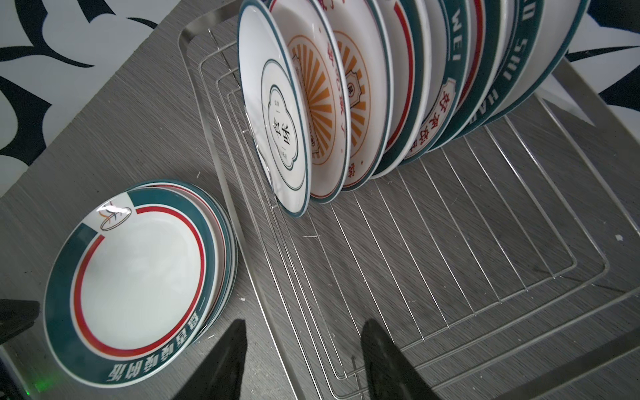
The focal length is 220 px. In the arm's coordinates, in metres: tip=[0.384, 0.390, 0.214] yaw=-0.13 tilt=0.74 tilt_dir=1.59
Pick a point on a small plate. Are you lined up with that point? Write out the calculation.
Small plate: at (450, 21)
Spot straight below the gripper: (325, 286)
Gap right in the picture: about 0.097 m
Gap up in the picture: about 0.175 m
Picture right, in the arm's axes = (cos(yaw), sin(yaw)) = (cos(-0.13), sin(-0.13)) = (0.992, -0.130)
Picture up, in the arm's axes = (-sin(yaw), cos(yaw)) = (0.130, 0.992)
Move = gap right * picture right + gap up * picture up = 0.097 * (0.992, -0.130) + 0.175 * (0.130, 0.992) = (0.119, 0.161) m
Target = tip + move = (0.384, 0.390) + (0.119, 0.161) = (0.503, 0.551) m
Distance to move = sqrt(0.119^2 + 0.161^2) = 0.200 m
Lined up (within 0.02 m)? 0.200 >= 0.02, so no
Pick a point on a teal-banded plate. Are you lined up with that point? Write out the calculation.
Teal-banded plate: at (134, 277)
Spot straight below the gripper: (325, 286)
Gap right in the picture: about -0.240 m
Gap up in the picture: about 0.013 m
Picture right, in the arm's axes = (cos(yaw), sin(yaw)) = (cos(-0.13), sin(-0.13)) = (0.992, -0.130)
Picture up, in the arm's axes = (-sin(yaw), cos(yaw)) = (0.130, 0.992)
Move = gap right * picture right + gap up * picture up = -0.240 * (0.992, -0.130) + 0.013 * (0.130, 0.992) = (-0.236, 0.044) m
Target = tip + move = (0.384, 0.390) + (-0.236, 0.044) = (0.148, 0.434) m
Distance to move = sqrt((-0.236)^2 + 0.044^2) = 0.240 m
Lined up (within 0.02 m)? 0.240 >= 0.02, so no
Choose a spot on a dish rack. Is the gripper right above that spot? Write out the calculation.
Dish rack: at (461, 252)
Spot straight below the gripper: (325, 286)
Gap right in the picture: about 0.166 m
Gap up in the picture: about 0.038 m
Picture right, in the arm's axes = (cos(yaw), sin(yaw)) = (cos(-0.13), sin(-0.13)) = (0.992, -0.130)
Picture up, in the arm's axes = (-sin(yaw), cos(yaw)) = (0.130, 0.992)
Move = gap right * picture right + gap up * picture up = 0.166 * (0.992, -0.130) + 0.038 * (0.130, 0.992) = (0.170, 0.016) m
Target = tip + move = (0.384, 0.390) + (0.170, 0.016) = (0.554, 0.406) m
Distance to move = sqrt(0.170^2 + 0.016^2) = 0.171 m
Lined up (within 0.02 m)? 0.171 >= 0.02, so no
